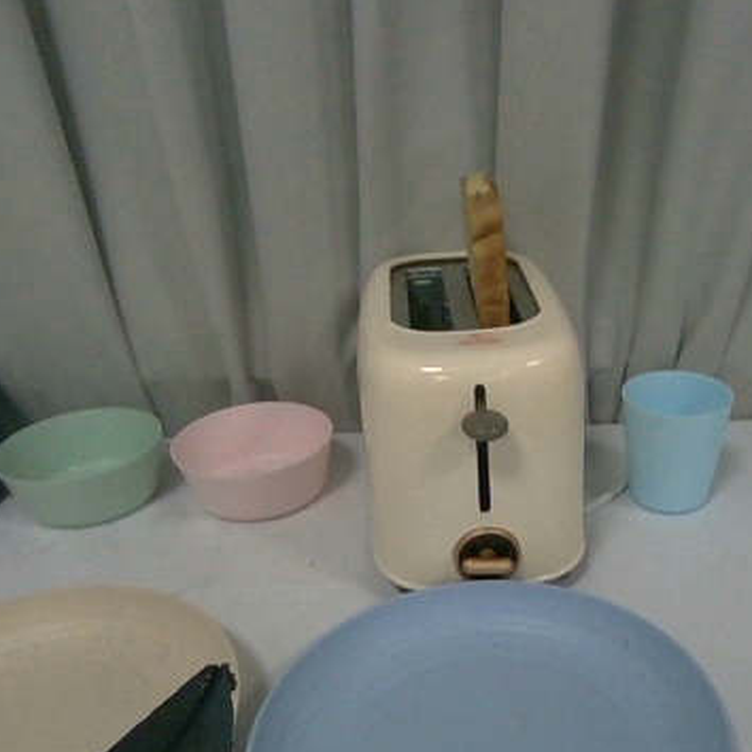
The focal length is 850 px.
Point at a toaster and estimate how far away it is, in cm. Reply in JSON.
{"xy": [472, 411], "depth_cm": 44.6}
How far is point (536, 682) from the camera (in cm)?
44.8
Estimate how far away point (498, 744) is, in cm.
41.2
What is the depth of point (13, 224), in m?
0.590
